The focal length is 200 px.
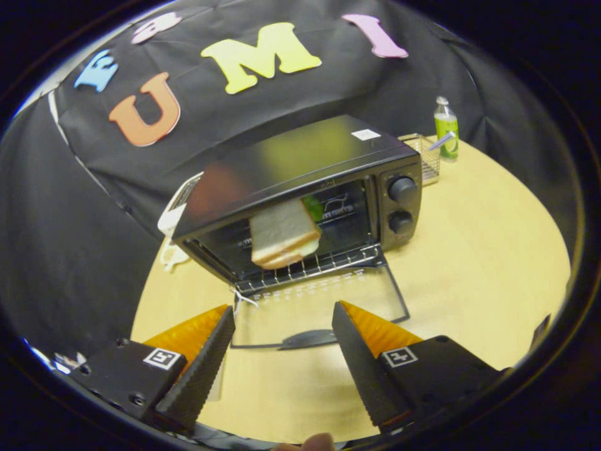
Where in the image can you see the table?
(479,251)

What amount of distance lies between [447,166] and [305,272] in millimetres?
484

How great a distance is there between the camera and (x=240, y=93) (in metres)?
0.513

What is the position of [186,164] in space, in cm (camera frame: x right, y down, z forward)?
(-42.7, -27.0, 64.1)

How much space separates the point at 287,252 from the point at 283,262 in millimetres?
21

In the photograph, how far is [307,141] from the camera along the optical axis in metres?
0.285

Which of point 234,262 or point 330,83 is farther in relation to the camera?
point 330,83

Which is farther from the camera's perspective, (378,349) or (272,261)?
(272,261)

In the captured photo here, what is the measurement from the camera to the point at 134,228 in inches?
29.58

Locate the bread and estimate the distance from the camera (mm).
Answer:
[283, 233], 279 mm

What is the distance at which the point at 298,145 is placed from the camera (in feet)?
0.933

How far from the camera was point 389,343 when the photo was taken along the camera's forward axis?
0.263 ft

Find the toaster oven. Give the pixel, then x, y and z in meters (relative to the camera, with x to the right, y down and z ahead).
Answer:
(310, 193), at (0.010, -0.037, 0.203)

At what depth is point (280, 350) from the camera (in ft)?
0.811

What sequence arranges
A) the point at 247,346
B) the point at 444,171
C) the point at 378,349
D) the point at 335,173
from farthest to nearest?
the point at 444,171 > the point at 247,346 > the point at 335,173 > the point at 378,349

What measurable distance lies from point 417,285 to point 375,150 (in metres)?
0.224

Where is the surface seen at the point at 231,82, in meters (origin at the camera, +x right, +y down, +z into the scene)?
(-0.217, -0.561, 0.482)

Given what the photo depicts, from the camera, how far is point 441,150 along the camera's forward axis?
1.296ft

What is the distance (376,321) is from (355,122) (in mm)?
330

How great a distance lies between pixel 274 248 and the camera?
0.267 m
